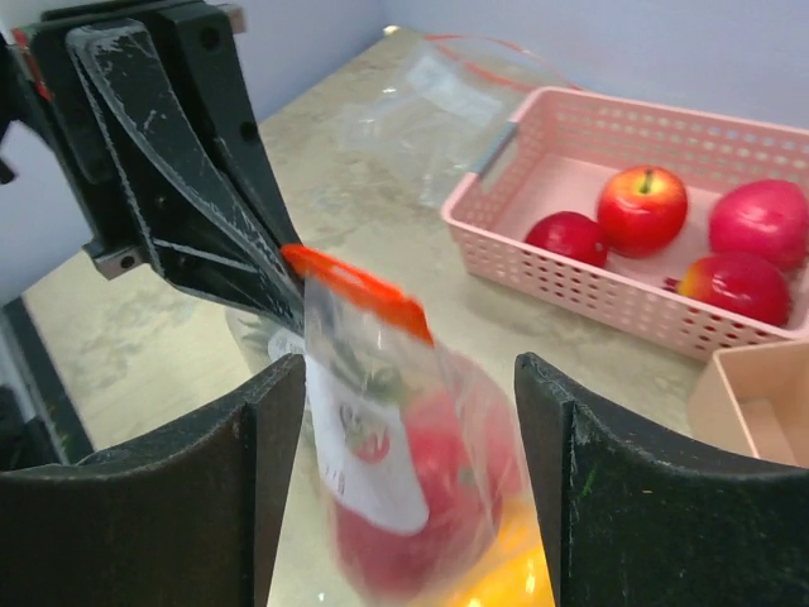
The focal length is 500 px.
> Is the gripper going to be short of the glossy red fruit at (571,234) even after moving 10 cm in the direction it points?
yep
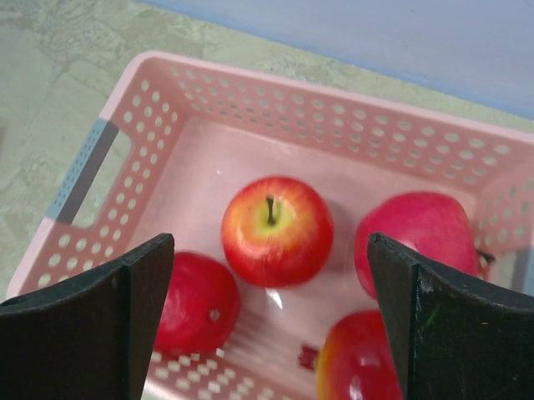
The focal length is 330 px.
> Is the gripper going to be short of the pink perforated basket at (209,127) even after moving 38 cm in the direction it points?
nope
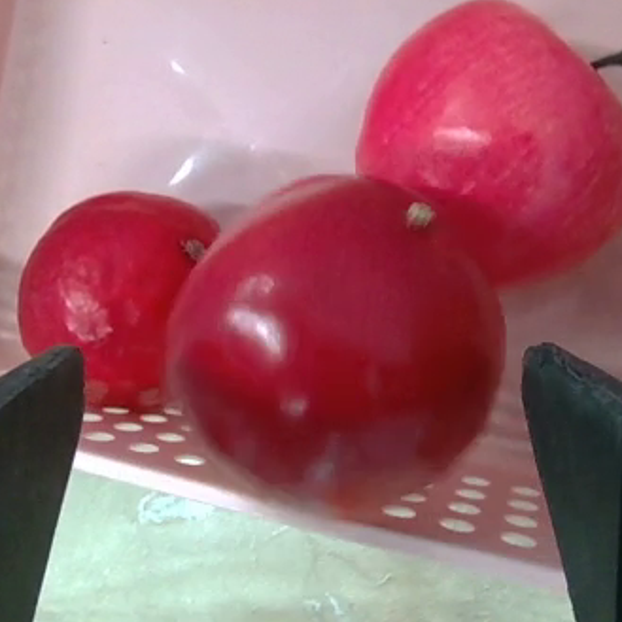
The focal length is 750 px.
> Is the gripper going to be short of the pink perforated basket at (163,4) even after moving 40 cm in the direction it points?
nope
